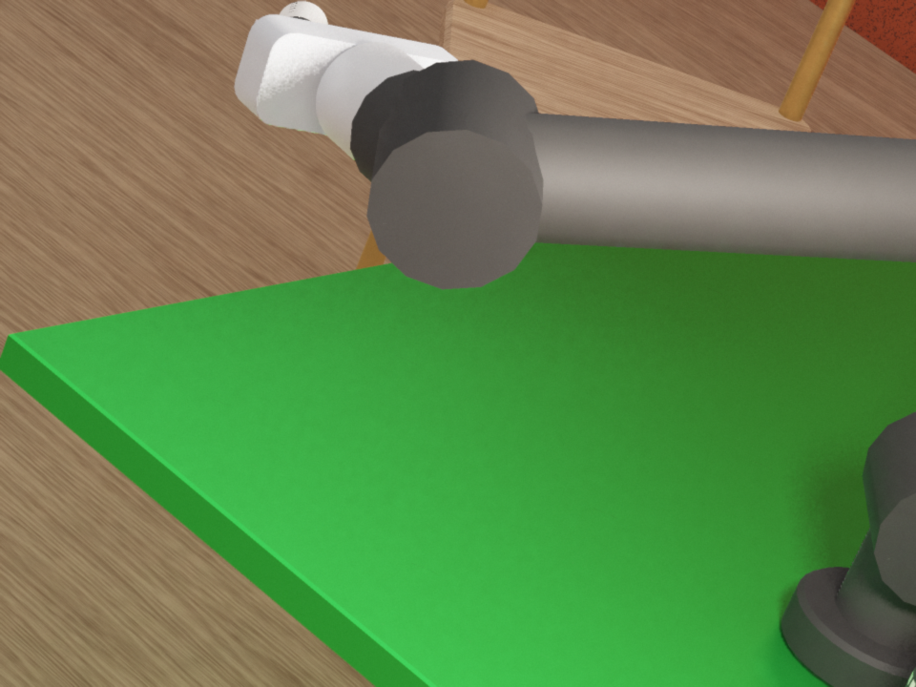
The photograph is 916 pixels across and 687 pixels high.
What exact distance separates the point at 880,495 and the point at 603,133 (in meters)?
0.416

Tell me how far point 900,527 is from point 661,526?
222mm

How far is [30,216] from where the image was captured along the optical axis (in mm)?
3775

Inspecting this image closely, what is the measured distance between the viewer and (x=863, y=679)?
6.987ft

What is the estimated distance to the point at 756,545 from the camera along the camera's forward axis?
7.492 ft

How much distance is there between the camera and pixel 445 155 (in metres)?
1.753

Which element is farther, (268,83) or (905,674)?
(905,674)

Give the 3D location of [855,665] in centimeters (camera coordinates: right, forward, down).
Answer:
(26.4, 212.8, 21.4)

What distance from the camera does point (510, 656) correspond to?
203.1cm

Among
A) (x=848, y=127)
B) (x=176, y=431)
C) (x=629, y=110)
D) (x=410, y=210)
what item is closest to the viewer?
(x=410, y=210)

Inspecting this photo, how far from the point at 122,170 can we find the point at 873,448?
6.402 feet

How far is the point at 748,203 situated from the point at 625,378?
60.4cm

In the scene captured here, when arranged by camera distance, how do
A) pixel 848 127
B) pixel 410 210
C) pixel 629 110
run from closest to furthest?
pixel 410 210, pixel 629 110, pixel 848 127

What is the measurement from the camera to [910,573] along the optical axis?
6.901 feet

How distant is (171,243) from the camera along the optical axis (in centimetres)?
384.6

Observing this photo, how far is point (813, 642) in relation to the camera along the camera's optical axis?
7.036 ft

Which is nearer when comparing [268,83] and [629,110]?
[268,83]

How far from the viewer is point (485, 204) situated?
5.792 feet

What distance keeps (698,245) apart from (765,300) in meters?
0.815

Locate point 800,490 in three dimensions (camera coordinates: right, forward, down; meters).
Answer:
(0.254, 2.384, 0.109)

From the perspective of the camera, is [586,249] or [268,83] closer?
[268,83]

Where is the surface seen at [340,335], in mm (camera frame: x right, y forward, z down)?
(-86, 2334, -6)

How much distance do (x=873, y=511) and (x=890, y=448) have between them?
0.159ft
